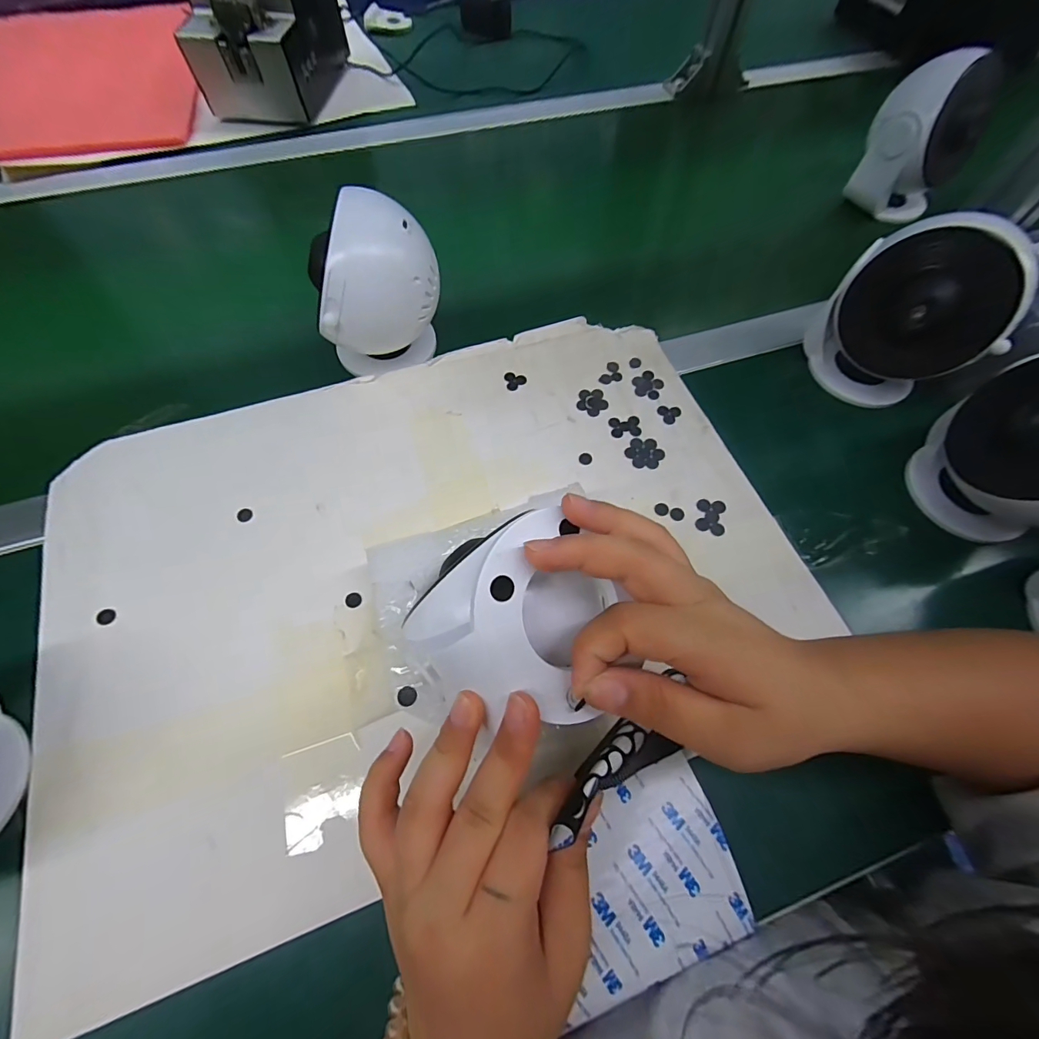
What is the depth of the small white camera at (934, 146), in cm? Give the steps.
Edge pixels: (984, 47), (872, 216)
True size ≈ 21.3 cm
Size in the image = √((984 - 872)² + (216 - 47)²) = 203 px
Focal length ≈ 450 px
Depth = focal length × true size / size in the image = 450 × 21.3 / 203 = 47.2 cm
